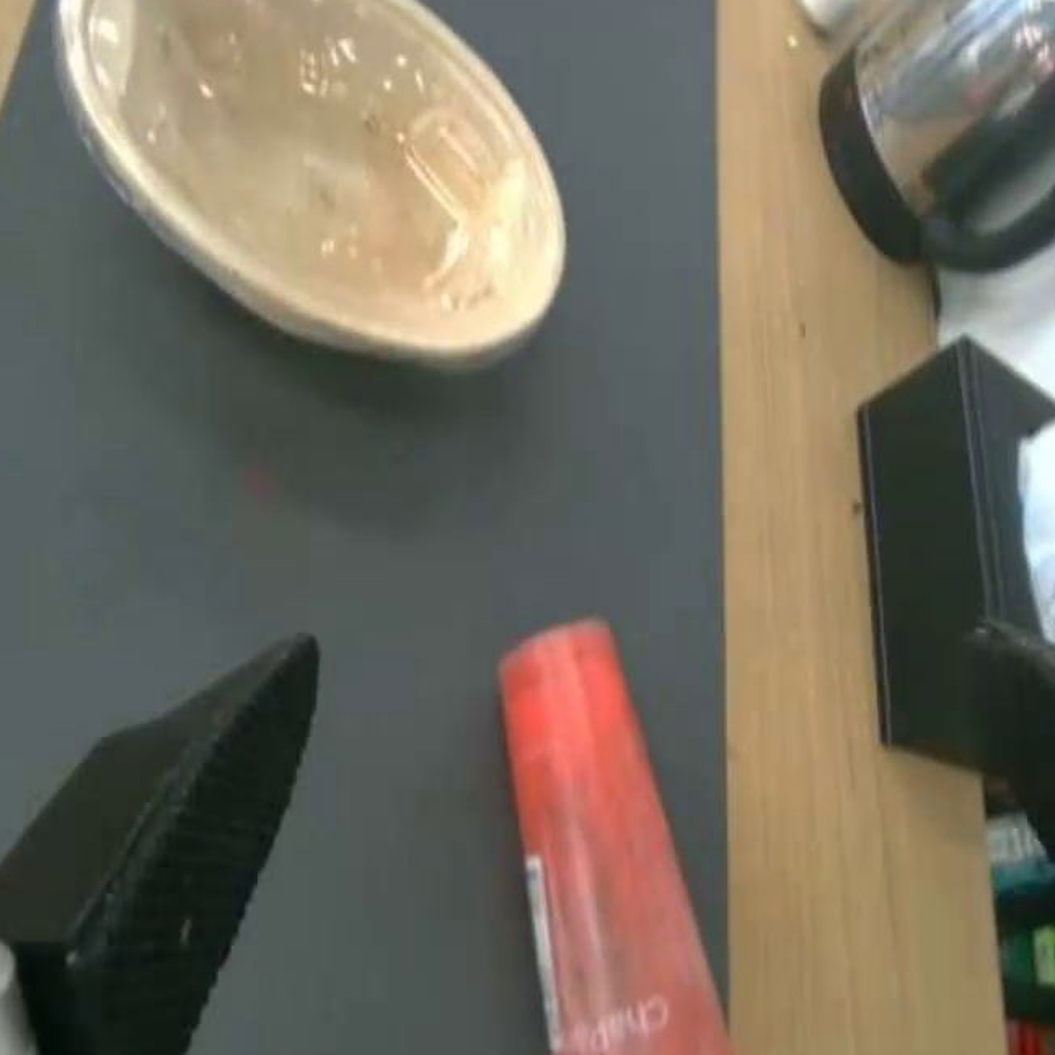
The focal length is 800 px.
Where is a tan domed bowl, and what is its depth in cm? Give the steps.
Position in the image: (307, 132)
Endpoints: (108, 174), (550, 174)
Size in pixels = 550 - 108 = 442 px
Actual size ≈ 19.7 cm
Depth = focal length × actual size / size in pixels = 800 × 19.7 / 442 = 35.7 cm
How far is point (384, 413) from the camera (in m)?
0.397
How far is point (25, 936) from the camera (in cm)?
7.0
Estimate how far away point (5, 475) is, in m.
0.304
